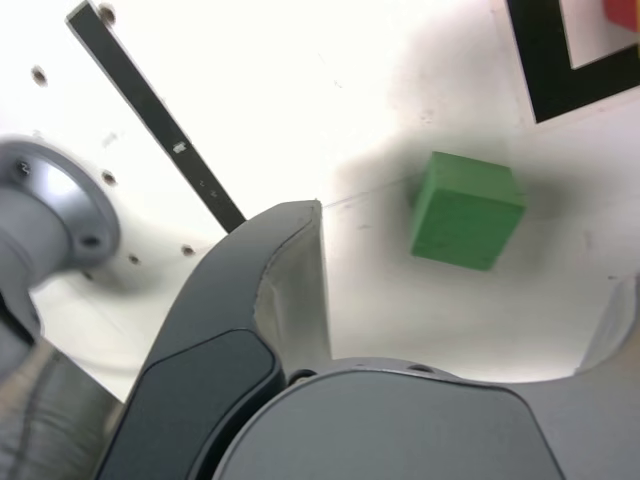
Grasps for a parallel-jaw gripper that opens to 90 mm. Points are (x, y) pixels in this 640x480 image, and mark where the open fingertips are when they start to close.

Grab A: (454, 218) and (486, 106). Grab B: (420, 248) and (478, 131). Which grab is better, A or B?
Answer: B

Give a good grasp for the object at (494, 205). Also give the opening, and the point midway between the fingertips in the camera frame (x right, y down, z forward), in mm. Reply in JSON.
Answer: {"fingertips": [[382, 211], [545, 182]], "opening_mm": 80, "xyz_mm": [73, -22, 201]}

